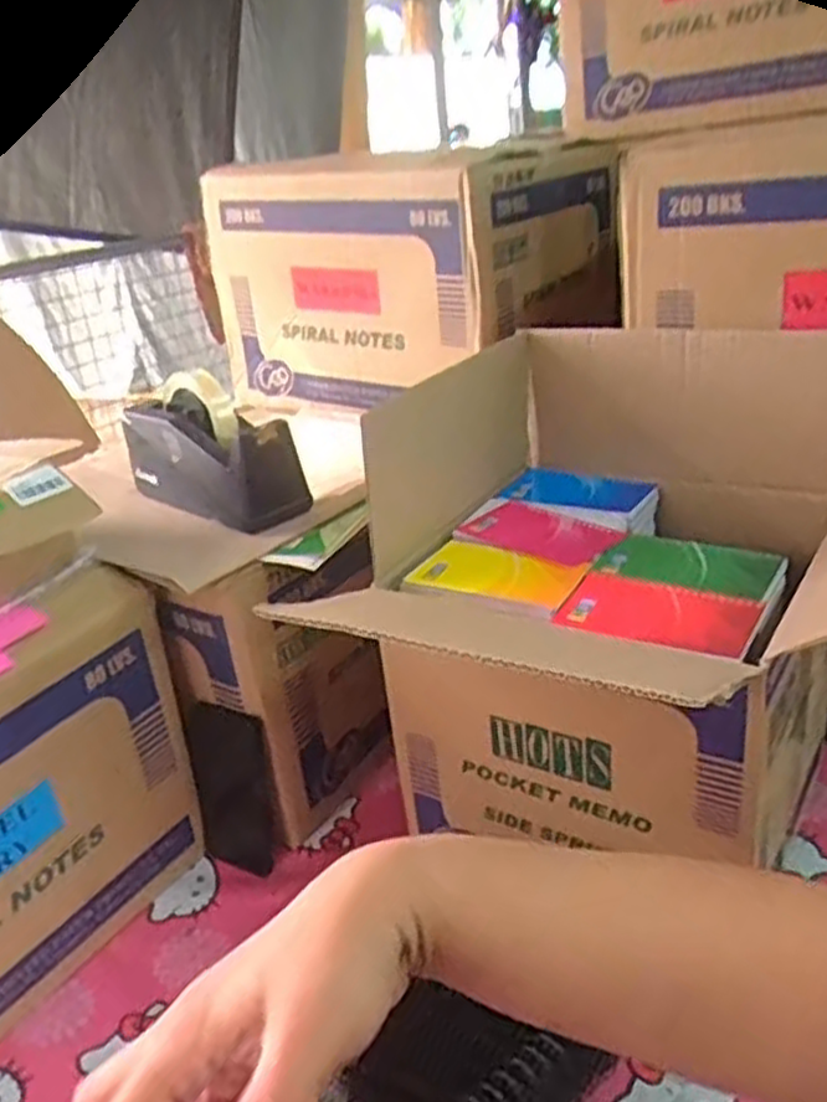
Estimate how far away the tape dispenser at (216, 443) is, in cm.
84.3
